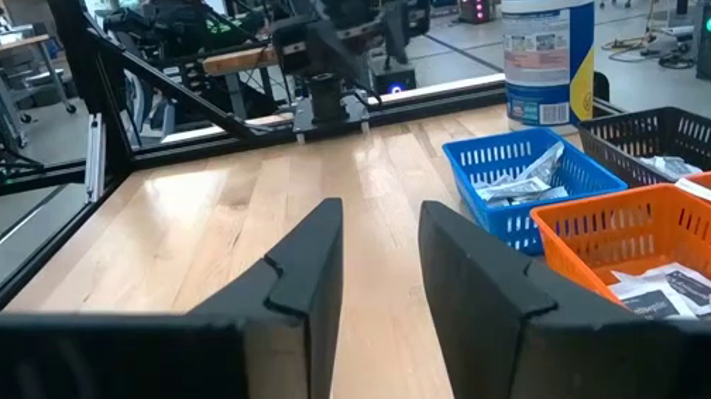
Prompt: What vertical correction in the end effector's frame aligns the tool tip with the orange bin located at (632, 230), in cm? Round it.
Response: 13 cm down

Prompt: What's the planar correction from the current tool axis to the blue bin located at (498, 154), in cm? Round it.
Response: 16 cm to the right, then 12 cm down

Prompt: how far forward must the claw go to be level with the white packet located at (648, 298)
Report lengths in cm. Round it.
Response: 16 cm

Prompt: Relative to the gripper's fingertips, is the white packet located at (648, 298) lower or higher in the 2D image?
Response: Lower

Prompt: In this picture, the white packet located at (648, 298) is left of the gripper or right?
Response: Right

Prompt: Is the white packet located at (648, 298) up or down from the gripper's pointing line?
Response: Down

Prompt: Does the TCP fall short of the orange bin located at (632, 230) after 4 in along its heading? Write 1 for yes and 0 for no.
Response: 1

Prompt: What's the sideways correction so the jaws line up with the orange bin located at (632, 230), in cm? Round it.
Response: 22 cm to the right

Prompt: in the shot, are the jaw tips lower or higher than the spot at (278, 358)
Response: Higher

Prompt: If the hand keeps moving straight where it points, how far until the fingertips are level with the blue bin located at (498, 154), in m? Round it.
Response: 0.38 m

